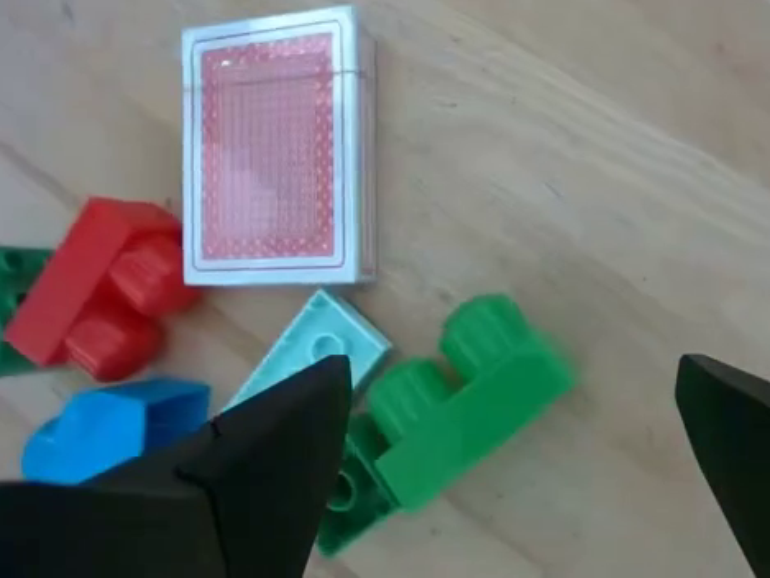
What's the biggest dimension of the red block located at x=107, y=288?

6.2 centimetres.

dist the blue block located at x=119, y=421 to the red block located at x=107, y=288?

4.6 centimetres.

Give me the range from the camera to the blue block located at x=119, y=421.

17.7 centimetres.

